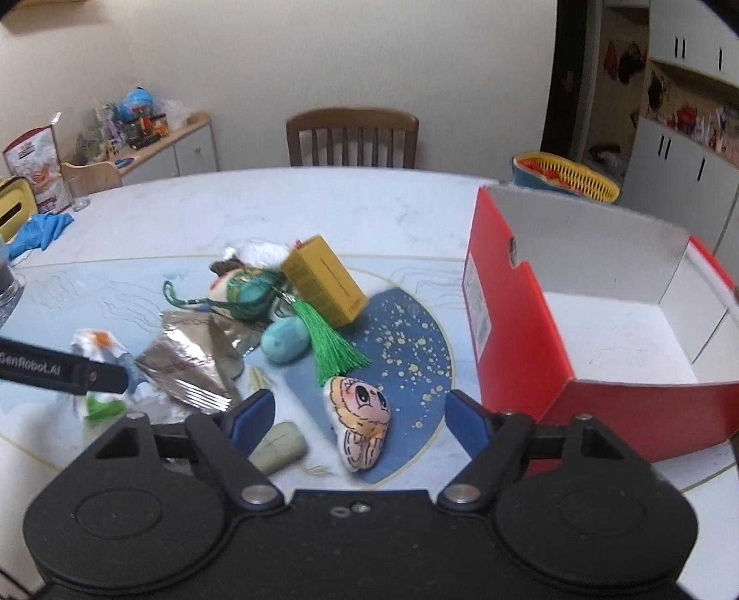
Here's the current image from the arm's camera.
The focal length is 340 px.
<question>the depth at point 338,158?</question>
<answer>1.178 m</answer>
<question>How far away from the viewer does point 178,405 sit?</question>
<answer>0.228 m</answer>
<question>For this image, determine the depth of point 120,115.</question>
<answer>0.882 m</answer>
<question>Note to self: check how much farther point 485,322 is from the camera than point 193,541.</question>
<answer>0.208 m</answer>
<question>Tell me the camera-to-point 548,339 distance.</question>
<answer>0.141 m</answer>
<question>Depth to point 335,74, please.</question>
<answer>1.006 m</answer>
